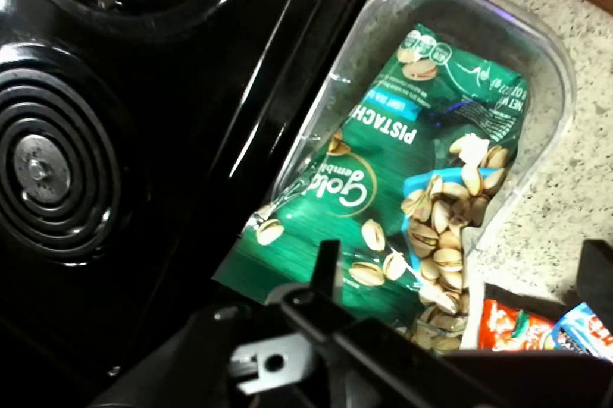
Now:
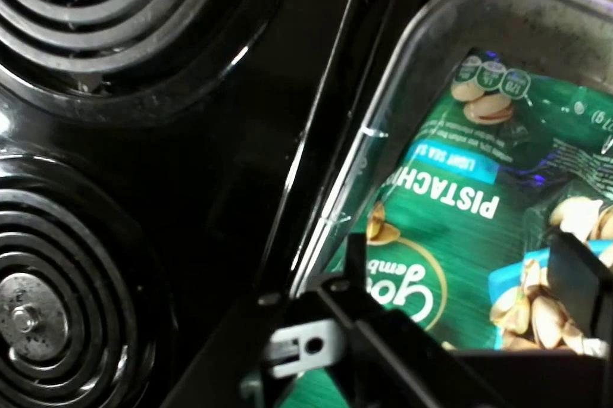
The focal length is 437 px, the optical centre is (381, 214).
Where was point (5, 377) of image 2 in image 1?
[16, 211]
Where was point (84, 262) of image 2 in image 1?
[87, 135]
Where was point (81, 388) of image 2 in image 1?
[73, 230]
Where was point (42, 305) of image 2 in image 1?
[52, 162]
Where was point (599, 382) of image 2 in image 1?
on the gripper
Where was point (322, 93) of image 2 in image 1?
[273, 43]
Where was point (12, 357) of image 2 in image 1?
[24, 197]
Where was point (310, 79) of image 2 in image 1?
[266, 31]
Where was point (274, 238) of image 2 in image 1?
[227, 141]
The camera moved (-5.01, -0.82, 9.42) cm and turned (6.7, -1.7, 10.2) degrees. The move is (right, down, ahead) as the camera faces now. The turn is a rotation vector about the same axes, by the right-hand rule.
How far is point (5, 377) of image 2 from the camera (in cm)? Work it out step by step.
Same point in image 1: (16, 211)
Lens distortion: small
Corrected for the turn = (16, 211) rotated by (-6.7, 1.7, -10.2) degrees = (42, 325)
Disparity in y = 325 − 377 = -52 px
Pixels from centre = 325 − 214 = 111 px
Depth = (focal length × move down − pixels from centre × move ahead) / disparity = (437 × (-0.82) − 111 × 9.42) / (-52) = (-358.34 − 1045.62) / (-52) = -1403.96 / (-52) = 27.0 cm
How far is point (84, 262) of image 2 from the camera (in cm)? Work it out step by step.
Same point in image 1: (87, 135)
Lens distortion: small
Corrected for the turn = (87, 135) rotated by (-6.7, 1.7, -10.2) degrees = (103, 238)
Disparity in y = 238 − 262 = -24 px
Pixels from centre = 238 − 214 = 24 px
Depth = (focal length × move down − pixels from centre × move ahead) / disparity = (437 × (-0.82) − 24 × 9.42) / (-24) = (-358.34 − 226.08) / (-24) = -584.42 / (-24) = 24.4 cm
